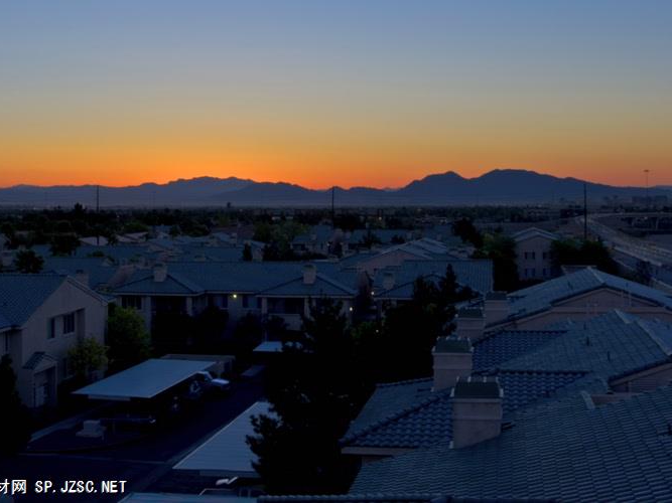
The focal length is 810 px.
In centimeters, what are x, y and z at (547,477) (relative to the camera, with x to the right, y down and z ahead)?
(229, 245, 864)

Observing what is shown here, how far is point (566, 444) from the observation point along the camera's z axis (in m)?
9.62

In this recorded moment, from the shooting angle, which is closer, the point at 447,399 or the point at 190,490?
the point at 447,399

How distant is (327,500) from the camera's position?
7.87 metres

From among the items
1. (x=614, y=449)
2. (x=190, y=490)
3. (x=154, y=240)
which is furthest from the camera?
(x=154, y=240)

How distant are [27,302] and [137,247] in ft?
103

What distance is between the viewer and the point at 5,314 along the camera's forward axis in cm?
2948

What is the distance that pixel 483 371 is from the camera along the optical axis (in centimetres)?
1580

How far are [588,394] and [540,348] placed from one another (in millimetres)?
7012

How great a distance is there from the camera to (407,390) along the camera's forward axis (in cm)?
1610

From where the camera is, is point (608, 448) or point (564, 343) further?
point (564, 343)

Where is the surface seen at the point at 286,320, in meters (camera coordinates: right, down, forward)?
(-2.54, 3.57, 42.03)

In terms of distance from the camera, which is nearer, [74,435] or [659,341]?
[659,341]

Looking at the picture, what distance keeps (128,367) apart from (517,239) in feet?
138

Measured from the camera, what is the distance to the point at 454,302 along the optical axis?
107 ft

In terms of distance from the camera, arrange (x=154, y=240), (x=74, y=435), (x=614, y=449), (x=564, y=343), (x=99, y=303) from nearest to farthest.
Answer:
1. (x=614, y=449)
2. (x=564, y=343)
3. (x=74, y=435)
4. (x=99, y=303)
5. (x=154, y=240)

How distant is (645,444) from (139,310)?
36665mm

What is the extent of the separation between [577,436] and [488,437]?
5.04 feet

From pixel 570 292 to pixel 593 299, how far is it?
1157mm

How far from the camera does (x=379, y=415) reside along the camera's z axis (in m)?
14.3

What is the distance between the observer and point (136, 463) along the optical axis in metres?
23.7

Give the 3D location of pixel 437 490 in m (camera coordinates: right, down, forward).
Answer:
(1.17, 2.74, 9.22)

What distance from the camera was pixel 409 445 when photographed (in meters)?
12.1
